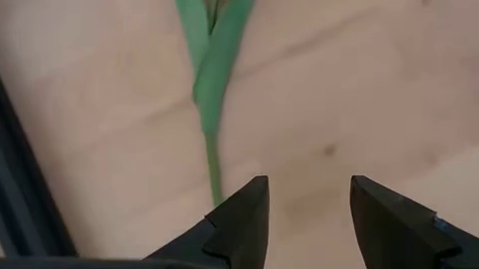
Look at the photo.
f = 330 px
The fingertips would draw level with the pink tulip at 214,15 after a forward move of 9.6 cm.
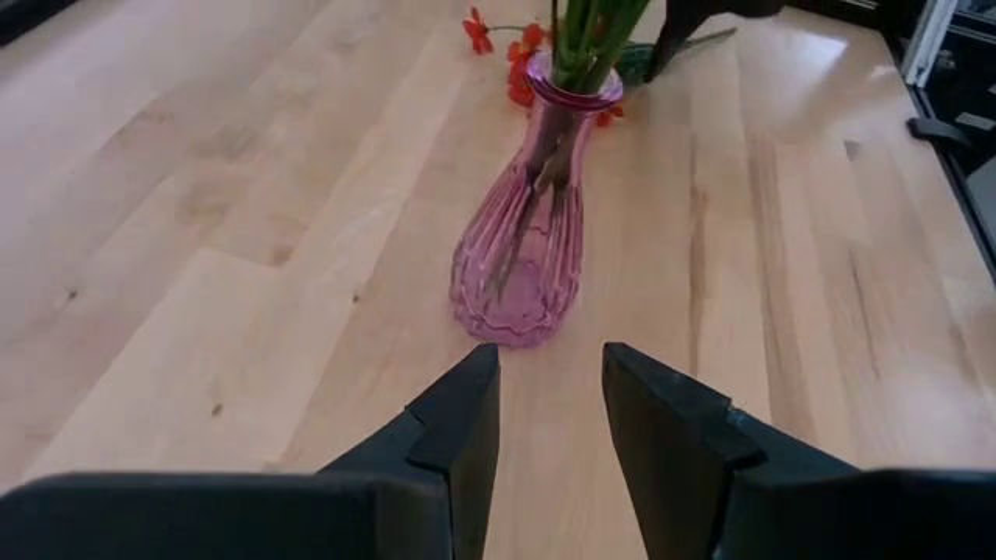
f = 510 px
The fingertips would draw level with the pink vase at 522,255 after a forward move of 12.7 cm.
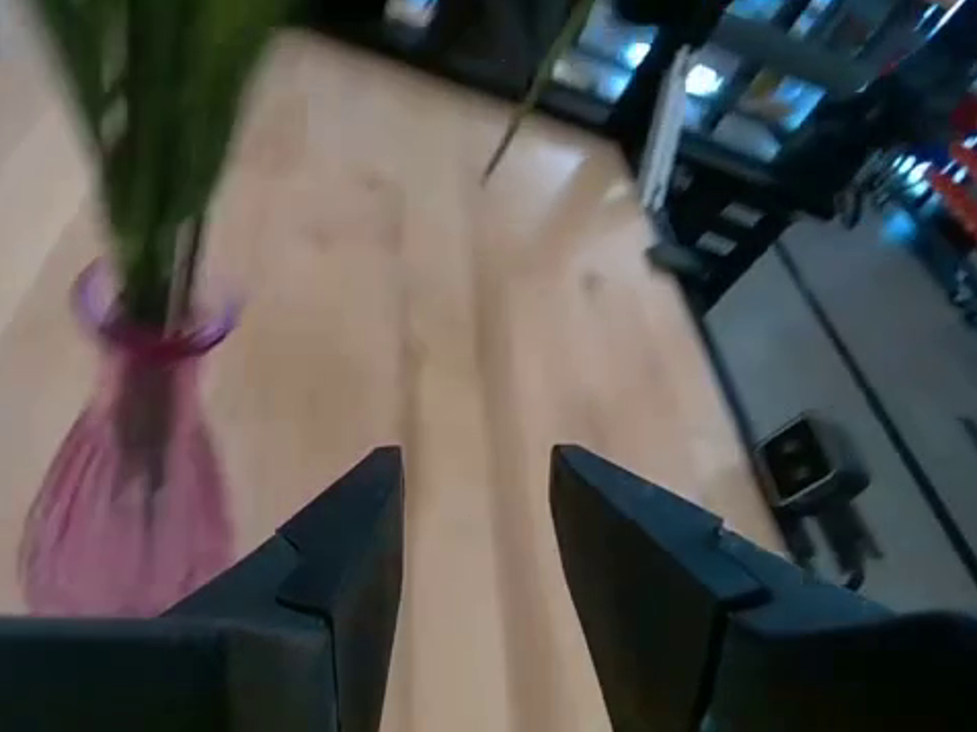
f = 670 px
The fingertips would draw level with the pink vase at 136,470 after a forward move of 7.5 cm.
